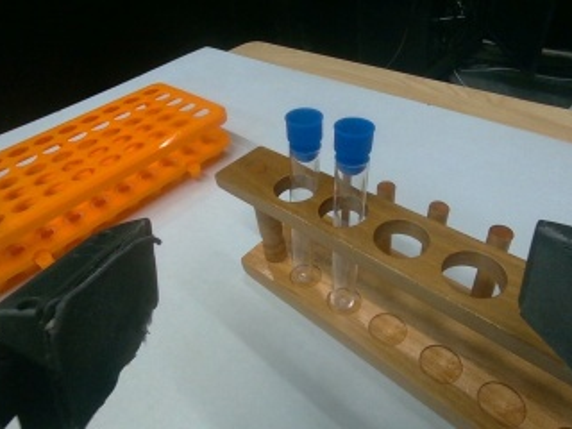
Q: does the wooden rack near (420, 269) sit further than 300 millimeters away from the lens
A: No
Q: what is distance of point (242, 193) to the camera
Use millimeters.
A: Approx. 202 millimeters
Q: How far back from the lens is point (75, 213) in millimeters?
A: Approx. 308 millimeters
